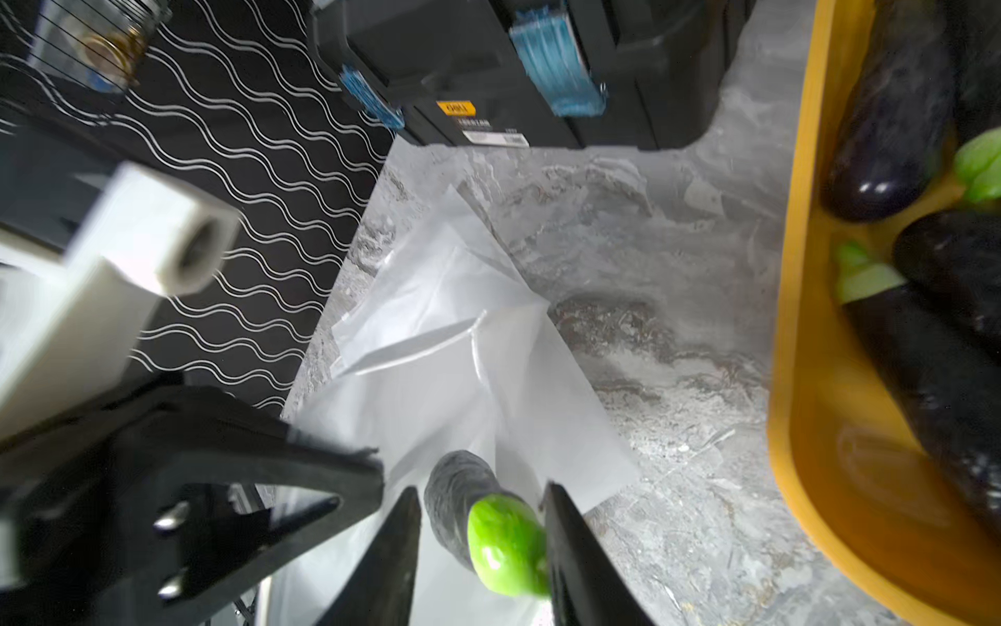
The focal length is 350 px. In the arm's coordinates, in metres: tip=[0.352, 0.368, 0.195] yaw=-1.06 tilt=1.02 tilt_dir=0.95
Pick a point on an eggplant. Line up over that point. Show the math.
Eggplant: at (507, 541)
Spot straight below the gripper: (644, 489)
Error right in the picture ≈ 0.010 m (as if seen from straight overhead; perspective puts the point's pixel left of the landing spot)
Error up in the picture ≈ -0.006 m
Picture right, in the arm's axes = (cos(yaw), sin(yaw)) = (cos(-1.06), sin(-1.06)) = (0.489, -0.872)
Picture up, in the arm's axes = (-sin(yaw), cos(yaw)) = (0.872, 0.489)
Move = error right × picture right + error up × picture up = 0.010 × (0.489, -0.872) + (-0.006) × (0.872, 0.489) = (0.000, -0.012) m
Goal = tip + move = (0.352, 0.368) + (0.000, -0.012) = (0.352, 0.356) m
Length of the move = √(0.000² + (-0.012)²) = 0.012 m
Lined up before moving (within 0.02 m)? 0.012 < 0.02, so yes
